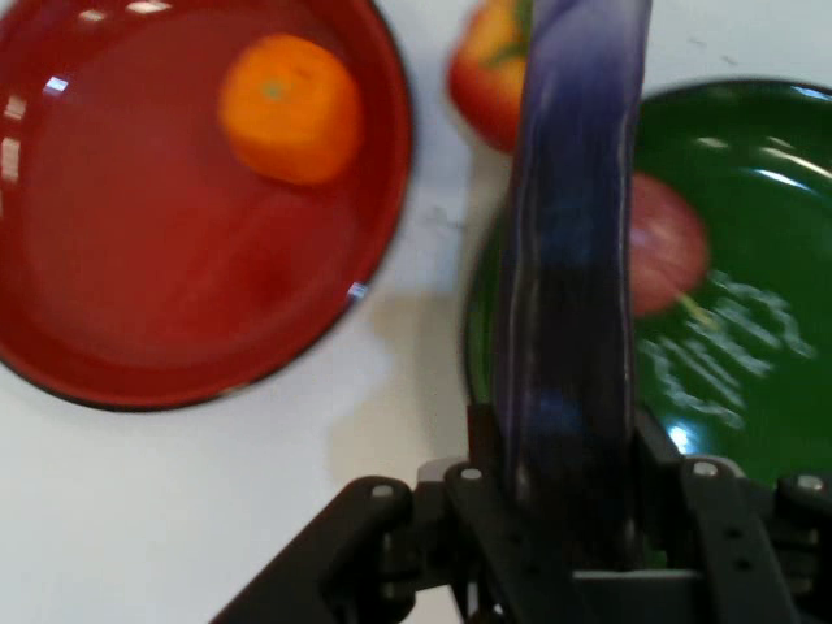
Q: Edge to edge, how wide is the orange located at x=289, y=107? No need to be exact. Use a full sentence.
A: Measured across, the orange located at x=289, y=107 comes to 7 cm.
Q: From where the camera stands, is the orange located at x=289, y=107 or the eggplant located at x=572, y=261 closer? Use a full sentence.
A: Looking at the orange located at x=289, y=107 and the eggplant located at x=572, y=261, what sits nearer the lens is the eggplant.
Q: What's the range from the camera to the green plate located at x=768, y=117? No need to be exact. Use a full sentence.
A: The camera is separated from the green plate located at x=768, y=117 by 36 cm.
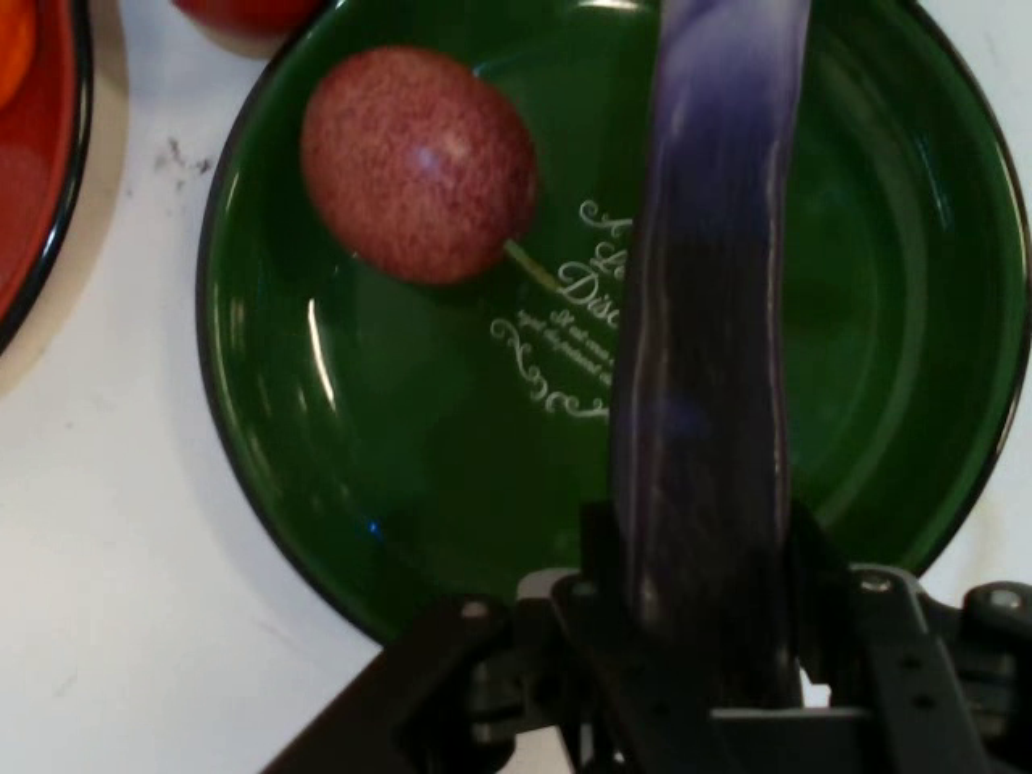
Q: Edge to edge, how wide is the reddish fruit located at x=421, y=166? No need to be exact. Use a full sentence.
A: Measured across, the reddish fruit located at x=421, y=166 comes to 7 cm.
Q: From where the camera stands, is the reddish fruit located at x=421, y=166 or the green plate located at x=324, y=468 closer? Use a full sentence.
A: Looking at the reddish fruit located at x=421, y=166 and the green plate located at x=324, y=468, what sits nearer the lens is the reddish fruit.
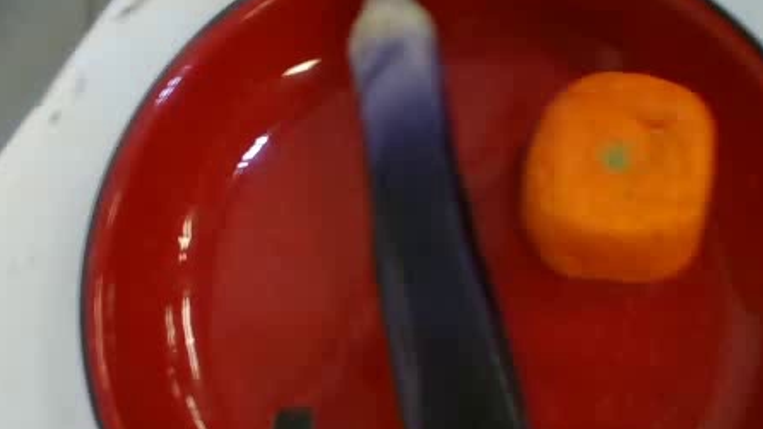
Q: From where the camera stands, is the eggplant located at x=438, y=344 or the red plate located at x=197, y=293 closer? Use a full sentence.
A: Looking at the eggplant located at x=438, y=344 and the red plate located at x=197, y=293, what sits nearer the lens is the eggplant.
